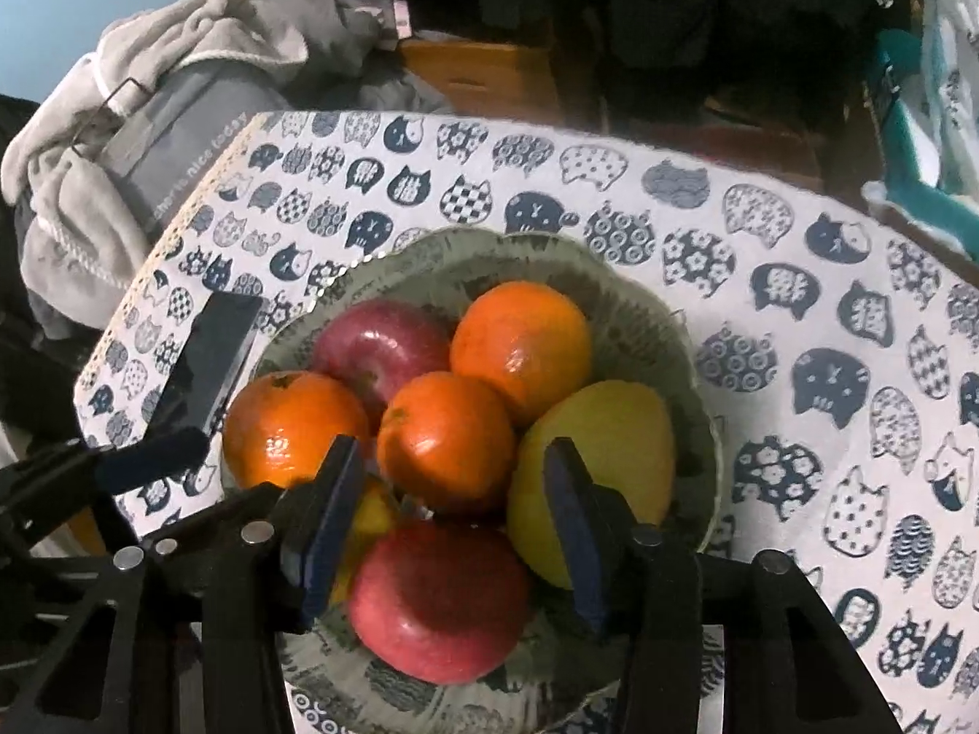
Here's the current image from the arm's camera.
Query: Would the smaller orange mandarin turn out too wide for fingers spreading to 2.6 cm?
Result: Yep
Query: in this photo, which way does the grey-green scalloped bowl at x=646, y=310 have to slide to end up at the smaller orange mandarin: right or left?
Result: Left
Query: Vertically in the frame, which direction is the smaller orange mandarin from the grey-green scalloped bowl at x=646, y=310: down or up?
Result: Down
